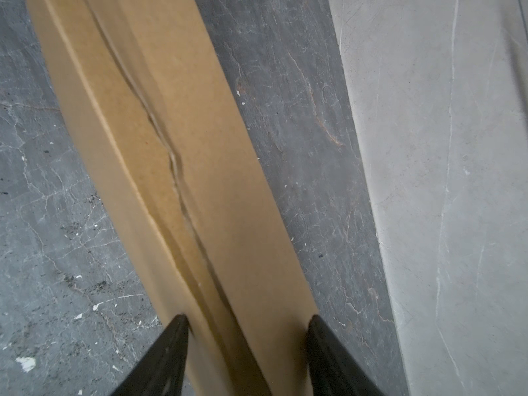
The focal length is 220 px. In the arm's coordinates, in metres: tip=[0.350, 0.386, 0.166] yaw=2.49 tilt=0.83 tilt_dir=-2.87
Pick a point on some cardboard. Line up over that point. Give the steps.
Cardboard: pixel (150, 112)
Going straight down, the gripper lands at: (245, 325)
Gap right in the picture ≈ -0.043 m
Gap up in the picture ≈ 0.074 m
Picture right, in the arm's axes = (cos(yaw), sin(yaw)) = (cos(2.49), sin(2.49)) = (-0.795, 0.606)
Picture up, in the arm's axes = (-sin(yaw), cos(yaw)) = (-0.606, -0.795)
Move = gap right × picture right + gap up × picture up = -0.043 × (-0.795, 0.606) + 0.074 × (-0.606, -0.795) = (-0.011, -0.085) m
Target = tip + move = (0.350, 0.386) + (-0.011, -0.085) = (0.339, 0.301) m
Length of the move = √((-0.011)² + (-0.085)²) = 0.086 m
Already lined up (within 0.02 m)? 0.086 ≥ 0.02, so no
